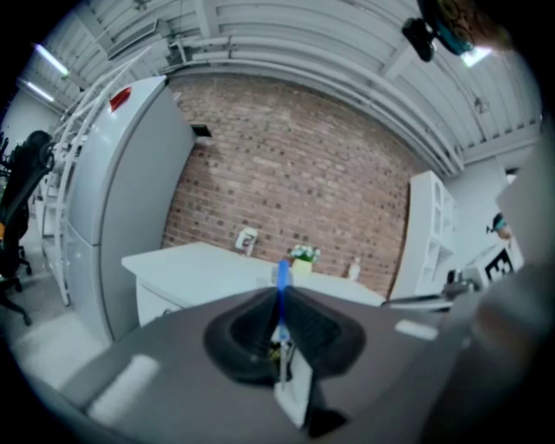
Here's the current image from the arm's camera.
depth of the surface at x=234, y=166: 89.5cm
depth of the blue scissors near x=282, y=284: 11.3cm
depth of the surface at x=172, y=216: 83.1cm
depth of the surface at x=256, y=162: 91.2cm
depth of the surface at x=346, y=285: 73.0cm
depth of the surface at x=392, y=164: 106.3cm
